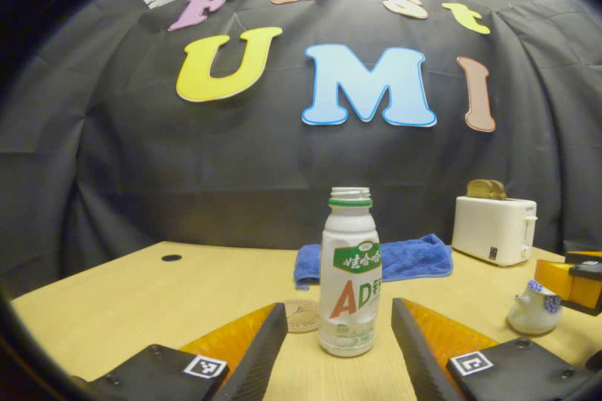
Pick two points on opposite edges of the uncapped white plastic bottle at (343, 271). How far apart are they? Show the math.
Real span ~ 5.5 cm
Edge pixels: (320, 271), (382, 273)
Span in pixels = sqrt((382 - 320)**2 + (273 - 271)**2) = 62 px
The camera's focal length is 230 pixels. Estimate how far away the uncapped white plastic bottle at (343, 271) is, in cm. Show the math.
Depth = focal length * real span / span in pixels = 230 * 5.5 / 62 = 20.4 cm
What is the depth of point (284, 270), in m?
0.474
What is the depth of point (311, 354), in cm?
21.0
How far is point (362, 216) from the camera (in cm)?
19.5
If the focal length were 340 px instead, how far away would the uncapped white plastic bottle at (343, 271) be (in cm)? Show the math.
Depth = focal length * real span / span in pixels = 340 * 5.5 / 62 = 30.2 cm
